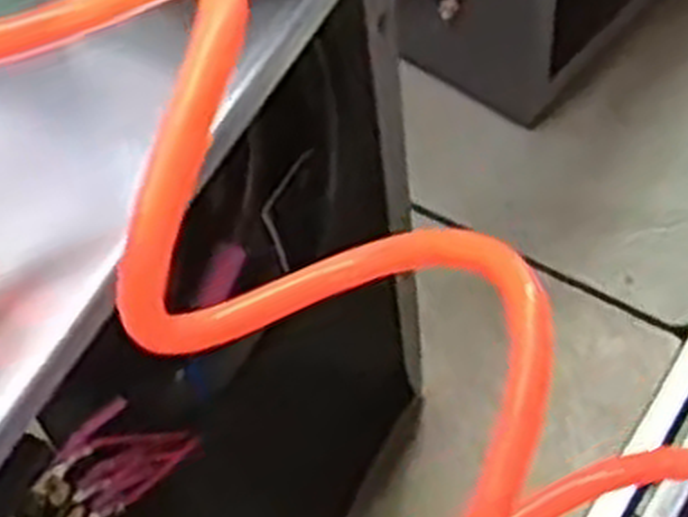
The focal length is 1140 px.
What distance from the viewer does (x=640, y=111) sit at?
699 mm

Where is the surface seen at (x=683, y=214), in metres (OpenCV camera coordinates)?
(0.198, -0.026, 0.650)

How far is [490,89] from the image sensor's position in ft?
2.249

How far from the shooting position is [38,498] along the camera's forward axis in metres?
0.366

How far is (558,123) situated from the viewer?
691 mm

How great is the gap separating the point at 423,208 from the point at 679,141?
0.172 metres

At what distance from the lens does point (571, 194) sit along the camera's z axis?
2.194 feet

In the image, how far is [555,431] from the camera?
572 millimetres

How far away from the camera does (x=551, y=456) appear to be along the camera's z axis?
568mm

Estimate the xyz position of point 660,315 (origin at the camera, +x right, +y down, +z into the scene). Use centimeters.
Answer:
(17.3, 3.1, 60.9)

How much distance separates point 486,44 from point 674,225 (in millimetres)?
150

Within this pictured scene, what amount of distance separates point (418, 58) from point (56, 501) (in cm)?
41.2

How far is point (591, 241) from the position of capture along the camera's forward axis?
25.63 inches

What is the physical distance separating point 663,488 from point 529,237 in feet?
0.557

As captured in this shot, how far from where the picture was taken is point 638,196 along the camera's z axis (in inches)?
26.34

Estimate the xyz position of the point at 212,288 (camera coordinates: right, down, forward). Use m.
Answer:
(-0.044, 0.011, 0.400)
